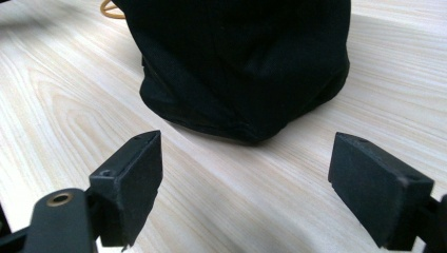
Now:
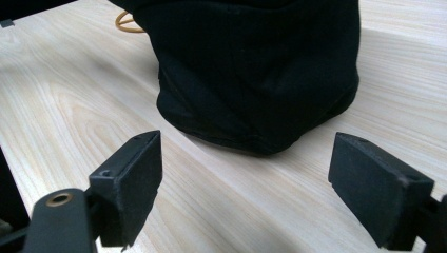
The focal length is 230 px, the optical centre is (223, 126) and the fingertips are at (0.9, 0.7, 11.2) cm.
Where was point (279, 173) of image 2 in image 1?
[267, 162]
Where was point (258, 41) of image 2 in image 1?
[239, 20]
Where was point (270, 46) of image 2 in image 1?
[252, 26]
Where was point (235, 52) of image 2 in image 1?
[215, 32]
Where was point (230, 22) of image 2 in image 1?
out of view
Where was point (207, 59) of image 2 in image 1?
[186, 40]
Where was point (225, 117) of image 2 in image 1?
[208, 103]
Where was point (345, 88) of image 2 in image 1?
[333, 71]
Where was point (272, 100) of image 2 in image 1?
[256, 84]
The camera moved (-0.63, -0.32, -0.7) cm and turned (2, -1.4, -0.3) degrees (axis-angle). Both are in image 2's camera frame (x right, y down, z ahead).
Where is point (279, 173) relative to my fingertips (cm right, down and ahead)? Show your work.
Match in image 1: (267, 162)
Lens distortion: small
Without the rotation = (267, 162) rotated by (-2, 1.4, 0.3) degrees = (273, 171)
Disparity in x = 273 - 279 = -6 px, too small to triangulate
Depth by eye ≈ 15.9 cm
Right of the camera = (x - centre x) * depth / focal length = (279 - 223) * 15.9 / 230 = 3.9 cm
Down from the camera = (y - centre y) * depth / focal length = (173 - 126) * 15.9 / 230 = 3.2 cm
Offset = (right, down, depth) - fingertips = (3.9, 3.2, 15.9) - (0.9, 0.7, 11.2) = (3.0, 2.5, 4.7) cm
Between the fingers? no
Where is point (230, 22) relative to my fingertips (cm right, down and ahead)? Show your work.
Match in image 1: out of view, so can't triangulate
Depth by eye ≈ 10.9 cm
Right of the camera = (x - centre x) * depth / focal length = (230 - 223) * 10.9 / 230 = 0.3 cm
Down from the camera = (y - centre y) * depth / focal length = (22 - 126) * 10.9 / 230 = -4.9 cm
Offset = (right, down, depth) - fingertips = (0.3, -4.9, 10.9) - (0.9, 0.7, 11.2) = (-0.6, -5.6, -0.3) cm
Between the fingers? no
